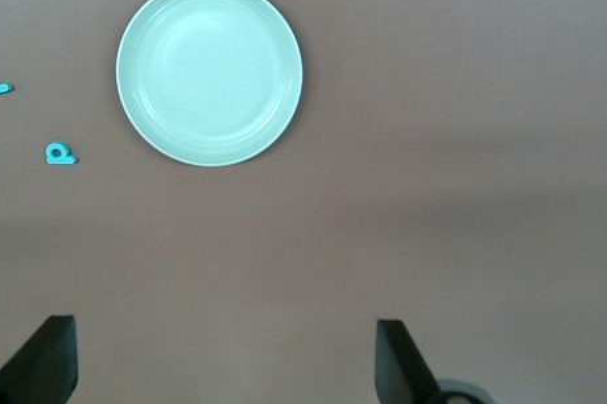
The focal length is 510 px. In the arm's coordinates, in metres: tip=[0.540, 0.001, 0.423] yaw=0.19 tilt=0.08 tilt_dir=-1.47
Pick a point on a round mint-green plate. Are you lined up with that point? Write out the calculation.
Round mint-green plate: pixel (210, 62)
Spot straight below the gripper: (253, 124)
Gap right in the image ≈ -0.047 m
Gap up in the image ≈ 0.068 m
Image right, in the arm's axes = (cos(yaw), sin(yaw)) = (cos(0.19), sin(0.19)) = (0.982, 0.189)
Image up, in the arm's axes = (-sin(yaw), cos(yaw)) = (-0.189, 0.982)
Move = gap right · image right + gap up · image up = -0.047 · (0.982, 0.189) + 0.068 · (-0.189, 0.982) = (-0.059, 0.058) m
Target = tip + move = (0.540, 0.001) + (-0.059, 0.058) = (0.481, 0.059) m
Distance to move = √((-0.059)² + 0.058²) = 0.083 m
Lined up (within 0.02 m)? 0.083 ≥ 0.02, so no
